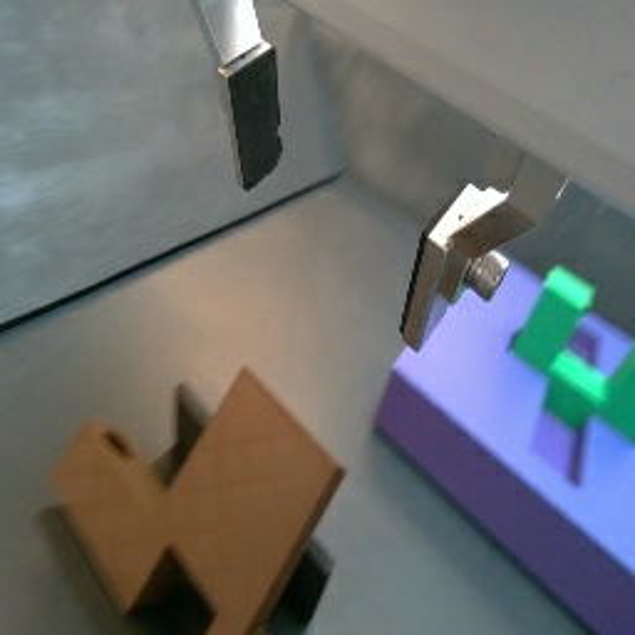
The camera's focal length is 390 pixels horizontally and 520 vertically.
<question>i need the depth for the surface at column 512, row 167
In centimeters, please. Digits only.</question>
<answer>9.3</answer>
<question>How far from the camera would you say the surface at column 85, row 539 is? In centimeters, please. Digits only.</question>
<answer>19.0</answer>
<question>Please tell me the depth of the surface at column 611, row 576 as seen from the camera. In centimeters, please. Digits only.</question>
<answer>23.1</answer>
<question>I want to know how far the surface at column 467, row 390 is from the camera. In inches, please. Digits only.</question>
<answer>11.3</answer>
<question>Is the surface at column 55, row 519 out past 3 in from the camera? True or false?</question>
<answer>true</answer>
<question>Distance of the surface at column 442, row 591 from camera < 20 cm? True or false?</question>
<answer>false</answer>
